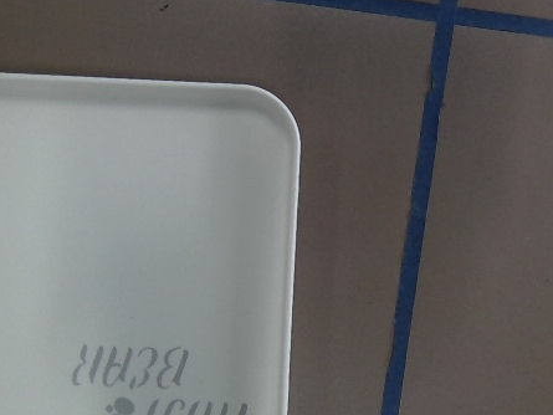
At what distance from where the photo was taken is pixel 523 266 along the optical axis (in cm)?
32.2

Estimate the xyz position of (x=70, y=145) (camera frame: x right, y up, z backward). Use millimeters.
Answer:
(-117, 35, -340)

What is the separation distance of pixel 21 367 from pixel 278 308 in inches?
6.00

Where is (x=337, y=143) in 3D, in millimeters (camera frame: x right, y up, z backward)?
(35, 37, -330)

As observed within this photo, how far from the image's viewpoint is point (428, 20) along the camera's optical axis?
329mm

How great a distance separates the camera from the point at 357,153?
12.97 inches

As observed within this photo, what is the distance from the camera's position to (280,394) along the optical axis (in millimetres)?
326

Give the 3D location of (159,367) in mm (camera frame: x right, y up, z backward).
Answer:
(-67, -92, -333)

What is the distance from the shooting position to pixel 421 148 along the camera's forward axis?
32.7 cm

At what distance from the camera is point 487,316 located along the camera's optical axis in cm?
32.3

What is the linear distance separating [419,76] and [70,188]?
0.21 meters

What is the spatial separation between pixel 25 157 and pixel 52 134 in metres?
0.02

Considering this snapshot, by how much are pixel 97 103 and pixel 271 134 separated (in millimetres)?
101

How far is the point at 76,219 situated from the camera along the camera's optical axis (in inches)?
13.34

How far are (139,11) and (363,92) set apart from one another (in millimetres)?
136

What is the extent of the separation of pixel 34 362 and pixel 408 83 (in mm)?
268

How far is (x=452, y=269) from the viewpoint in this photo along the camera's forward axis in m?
0.33

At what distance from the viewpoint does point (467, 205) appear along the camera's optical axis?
0.33 meters
